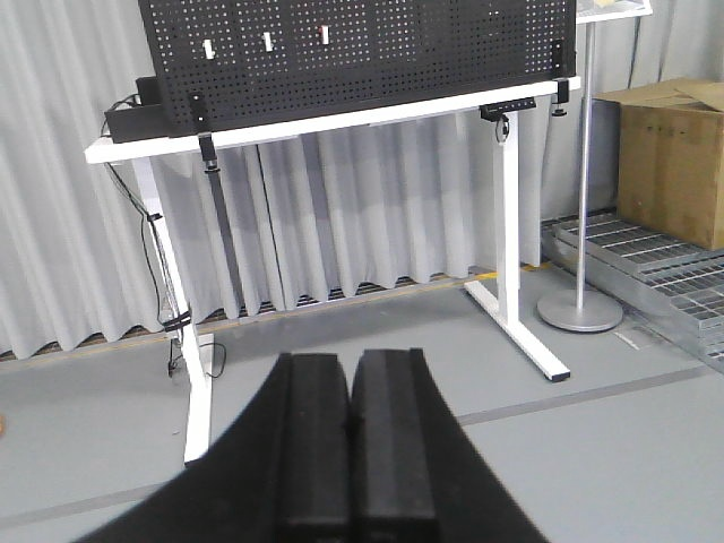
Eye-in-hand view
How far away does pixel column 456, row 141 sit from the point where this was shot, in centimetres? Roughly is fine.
209 cm

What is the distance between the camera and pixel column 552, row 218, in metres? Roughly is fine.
2.47 m

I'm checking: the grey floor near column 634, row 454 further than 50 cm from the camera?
yep

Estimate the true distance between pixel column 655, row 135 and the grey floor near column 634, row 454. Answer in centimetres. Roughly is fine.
115 cm

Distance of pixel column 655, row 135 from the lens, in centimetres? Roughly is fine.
195 cm

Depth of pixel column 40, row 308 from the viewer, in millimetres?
2056 mm

